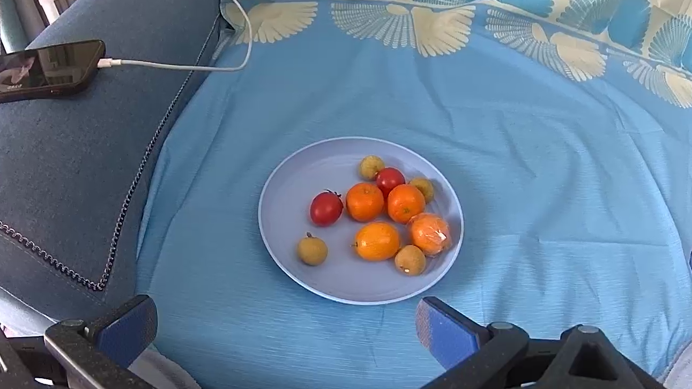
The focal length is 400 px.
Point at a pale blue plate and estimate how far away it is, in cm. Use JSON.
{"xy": [325, 165], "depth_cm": 42.2}
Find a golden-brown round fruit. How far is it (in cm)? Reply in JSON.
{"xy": [408, 260], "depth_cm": 33.5}
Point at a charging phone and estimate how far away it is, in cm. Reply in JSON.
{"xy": [51, 71], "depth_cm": 31.2}
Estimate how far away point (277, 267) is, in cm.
36.3
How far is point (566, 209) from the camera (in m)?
0.376
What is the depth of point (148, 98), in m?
0.412
